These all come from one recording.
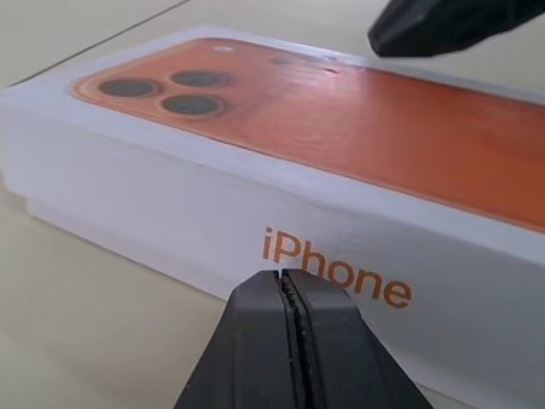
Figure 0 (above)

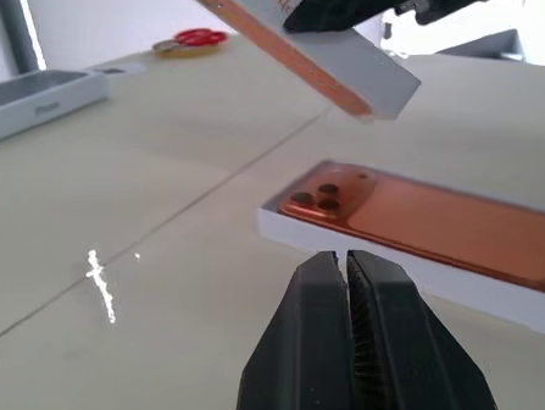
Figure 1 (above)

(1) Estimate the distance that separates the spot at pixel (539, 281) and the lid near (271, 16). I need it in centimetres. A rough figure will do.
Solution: 19
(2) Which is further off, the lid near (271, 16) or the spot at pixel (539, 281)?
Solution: lid near (271, 16)
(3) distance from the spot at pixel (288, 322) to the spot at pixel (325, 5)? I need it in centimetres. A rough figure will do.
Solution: 21
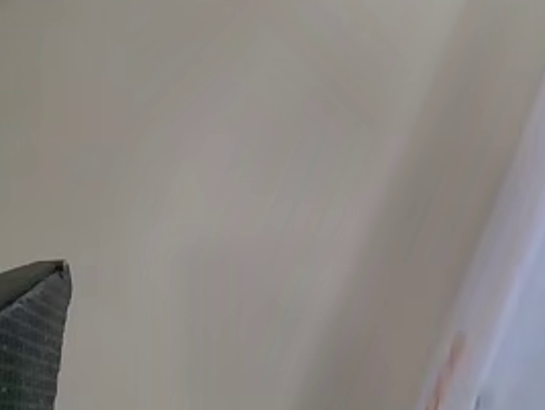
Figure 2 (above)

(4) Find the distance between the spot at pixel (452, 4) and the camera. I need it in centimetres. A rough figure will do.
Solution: 17
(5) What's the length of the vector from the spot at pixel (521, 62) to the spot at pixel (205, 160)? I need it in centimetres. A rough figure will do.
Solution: 7
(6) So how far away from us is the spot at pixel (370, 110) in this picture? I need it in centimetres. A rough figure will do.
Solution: 16
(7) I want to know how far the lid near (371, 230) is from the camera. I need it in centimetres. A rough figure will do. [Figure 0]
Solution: 10
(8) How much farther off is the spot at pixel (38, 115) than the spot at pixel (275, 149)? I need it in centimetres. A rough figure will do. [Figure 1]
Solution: 9
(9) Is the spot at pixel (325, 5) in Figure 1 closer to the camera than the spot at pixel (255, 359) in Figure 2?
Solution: No
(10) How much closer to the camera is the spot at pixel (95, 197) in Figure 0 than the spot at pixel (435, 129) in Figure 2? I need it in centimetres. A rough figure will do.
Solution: 3
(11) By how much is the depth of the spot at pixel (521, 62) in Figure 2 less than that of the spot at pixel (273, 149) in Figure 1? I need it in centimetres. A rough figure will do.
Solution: 27
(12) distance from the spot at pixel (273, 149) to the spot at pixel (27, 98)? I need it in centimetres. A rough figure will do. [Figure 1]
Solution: 27
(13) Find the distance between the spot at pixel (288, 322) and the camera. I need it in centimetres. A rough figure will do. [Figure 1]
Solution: 7
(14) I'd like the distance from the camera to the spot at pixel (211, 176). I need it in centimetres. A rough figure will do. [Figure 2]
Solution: 15
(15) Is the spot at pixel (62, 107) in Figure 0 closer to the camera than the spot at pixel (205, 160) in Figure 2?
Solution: Yes
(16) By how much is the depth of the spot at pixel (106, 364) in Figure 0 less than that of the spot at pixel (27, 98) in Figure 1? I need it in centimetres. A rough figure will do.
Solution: 40
